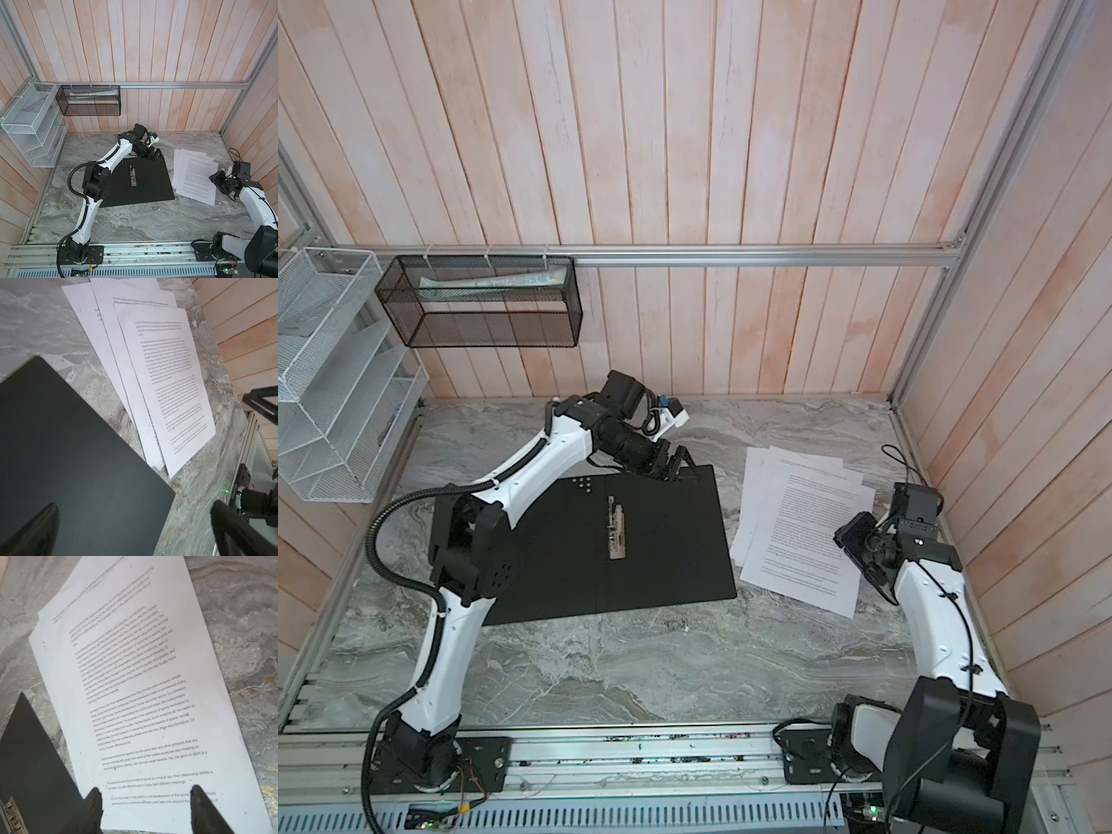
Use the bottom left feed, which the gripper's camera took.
- After going 7 cm forward, am I still short of the files at (148, 680)? Format: JSON
- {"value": true}
- left/right + up/down from the tool axis to the files at (148, 680)
[cm] Format: JSON Count right and down as positive.
- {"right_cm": 0.8, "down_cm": -1.3}
